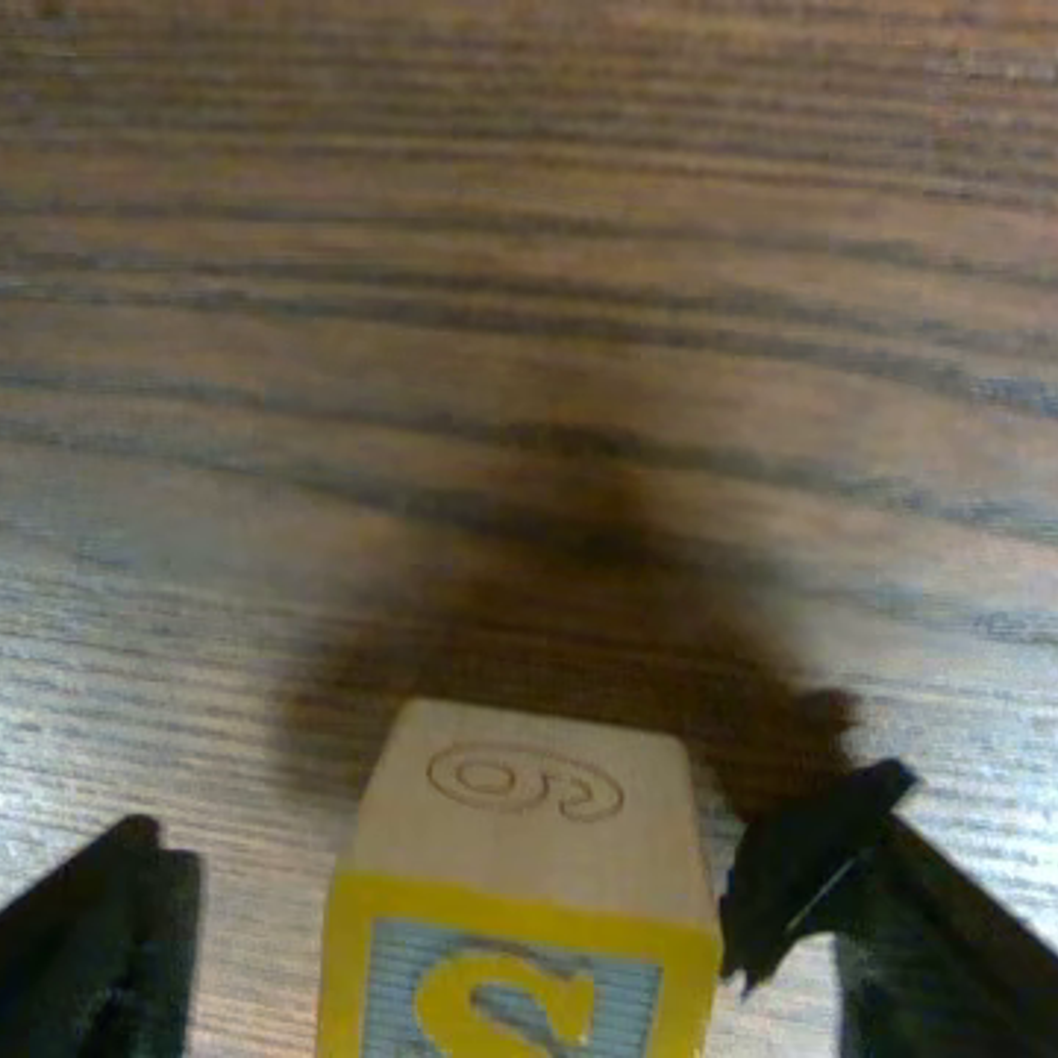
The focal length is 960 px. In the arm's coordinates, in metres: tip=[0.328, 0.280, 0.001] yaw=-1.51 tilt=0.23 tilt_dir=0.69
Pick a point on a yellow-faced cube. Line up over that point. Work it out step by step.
Yellow-faced cube: pixel (521, 944)
Going straight down, the gripper lands at: (442, 875)
Error right in the picture ≈ 0.010 m
Error up in the picture ≈ 0.008 m, after correcting for the viewing angle (in raw pixels, the point is below the landing spot)
Picture right, in the arm's axes = (cos(yaw), sin(yaw)) = (cos(-1.51), sin(-1.51)) = (0.061, -0.998)
Picture up, in the arm's axes = (-sin(yaw), cos(yaw)) = (0.998, 0.061)
Move = error right * picture right + error up * picture up = 0.010 * (0.061, -0.998) + 0.008 * (0.998, 0.061) = (0.009, -0.009) m
Target = tip + move = (0.328, 0.280) + (0.009, -0.009) = (0.337, 0.271) m
Length of the move = sqrt(0.009^2 + (-0.009)^2) = 0.013 m
Lined up before the move (within 0.02 m)? 0.013 < 0.02, so yes
